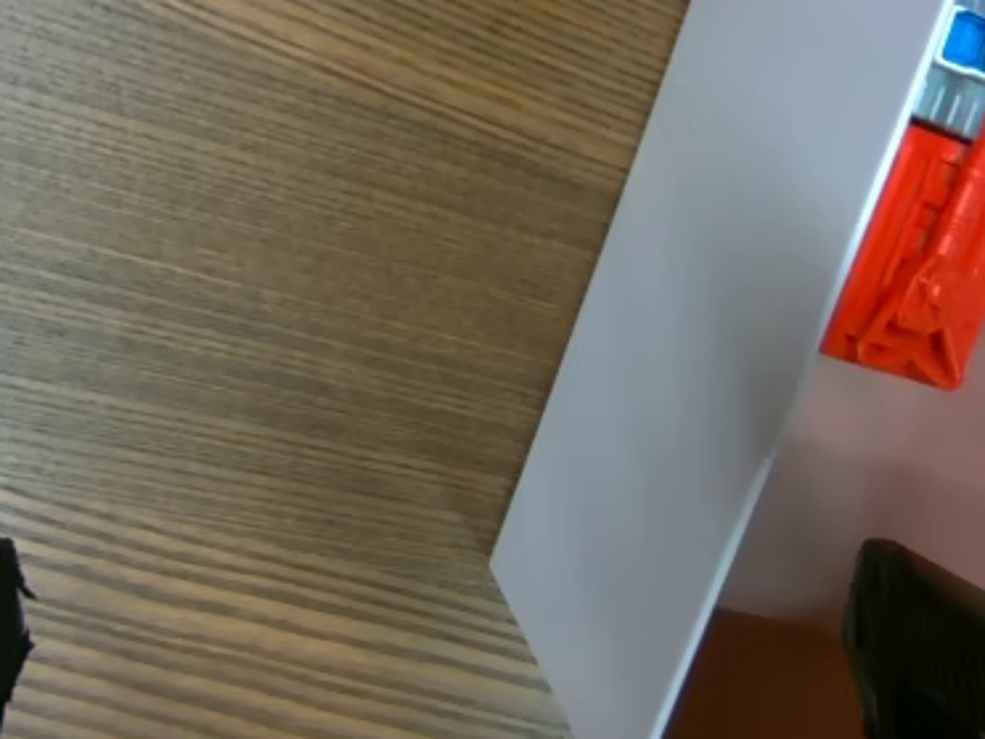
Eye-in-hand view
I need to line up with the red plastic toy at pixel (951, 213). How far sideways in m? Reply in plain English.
From here, 0.098 meters right.

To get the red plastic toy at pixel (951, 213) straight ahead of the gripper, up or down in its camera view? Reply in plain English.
Up, in its own frame.

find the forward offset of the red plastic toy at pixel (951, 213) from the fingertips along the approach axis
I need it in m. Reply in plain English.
0.081 meters or so.

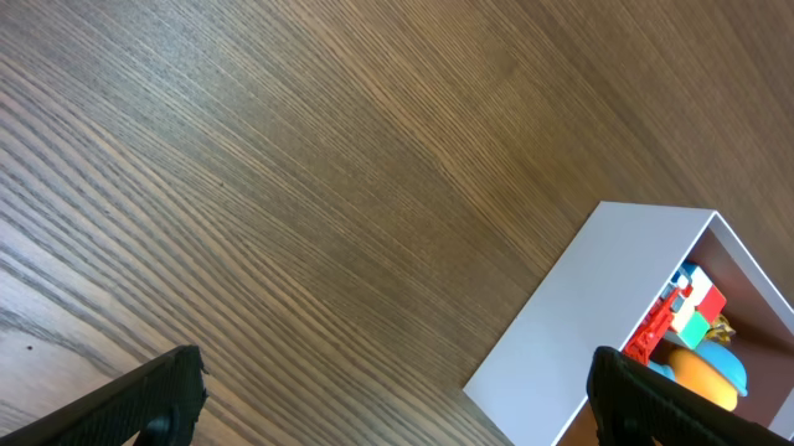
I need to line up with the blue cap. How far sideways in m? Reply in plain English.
From here, 0.244 meters right.

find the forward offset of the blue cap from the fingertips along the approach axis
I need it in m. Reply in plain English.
0.165 meters or so.

